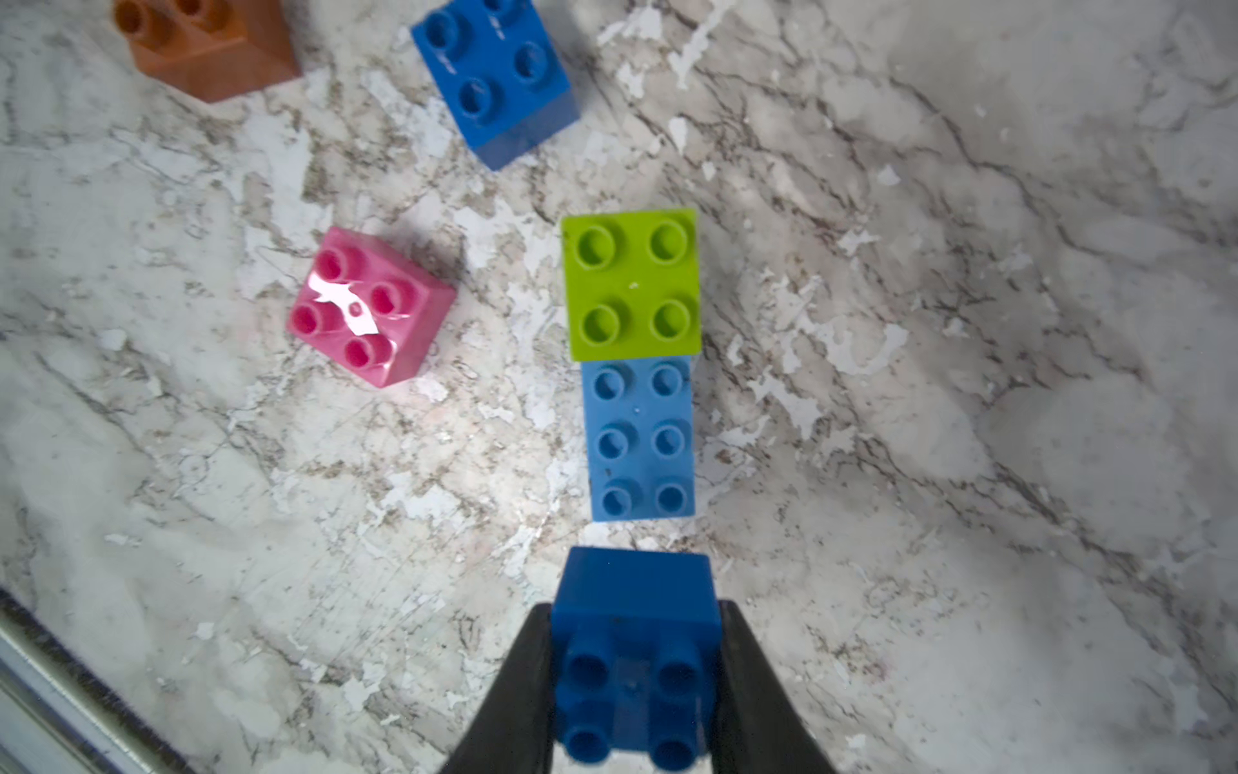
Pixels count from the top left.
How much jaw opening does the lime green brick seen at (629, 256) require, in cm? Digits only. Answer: 3.3
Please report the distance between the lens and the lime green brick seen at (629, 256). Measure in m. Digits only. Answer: 0.107
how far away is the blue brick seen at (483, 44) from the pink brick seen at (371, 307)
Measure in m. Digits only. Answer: 0.071
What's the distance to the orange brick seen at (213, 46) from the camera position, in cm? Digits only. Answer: 11.3
